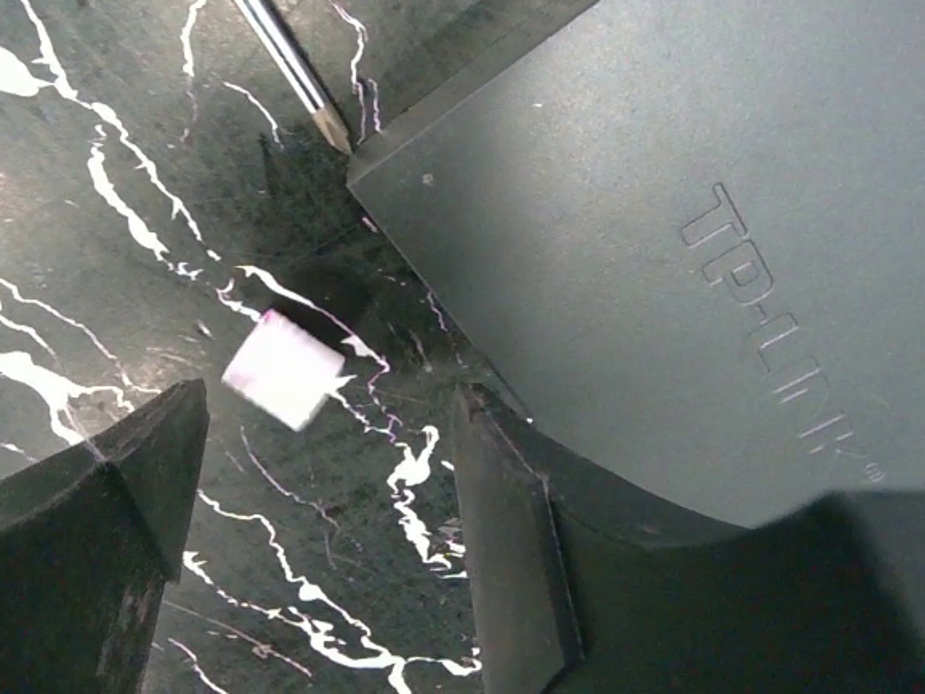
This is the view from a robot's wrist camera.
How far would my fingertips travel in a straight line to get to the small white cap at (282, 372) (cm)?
2 centimeters.

